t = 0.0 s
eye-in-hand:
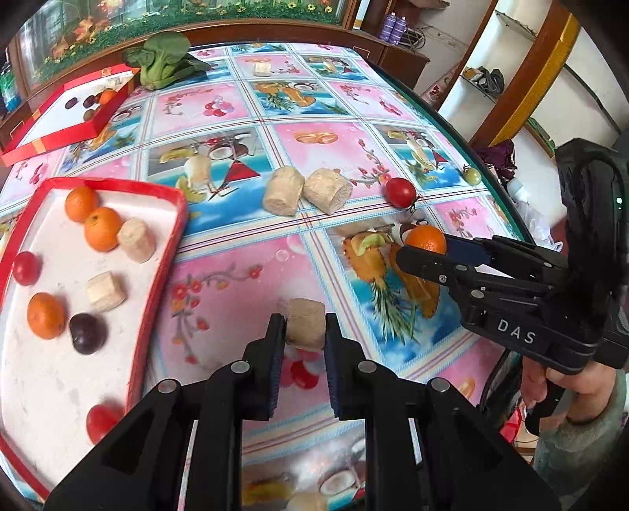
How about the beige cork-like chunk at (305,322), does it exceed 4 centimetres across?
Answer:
No
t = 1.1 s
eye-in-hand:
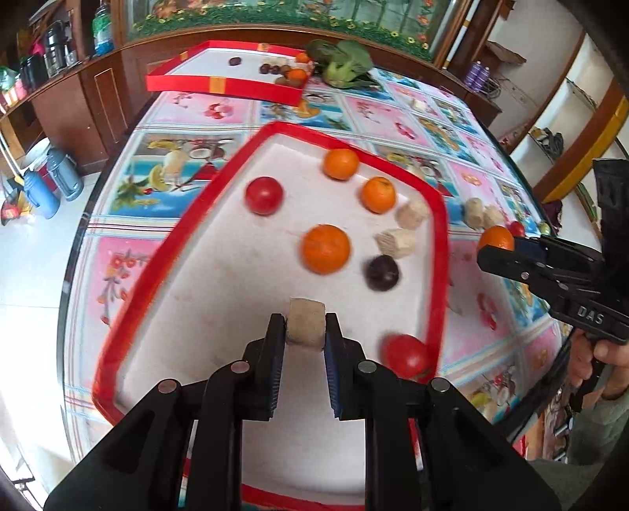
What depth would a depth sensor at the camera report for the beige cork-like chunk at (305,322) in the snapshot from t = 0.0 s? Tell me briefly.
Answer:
10.9 centimetres.
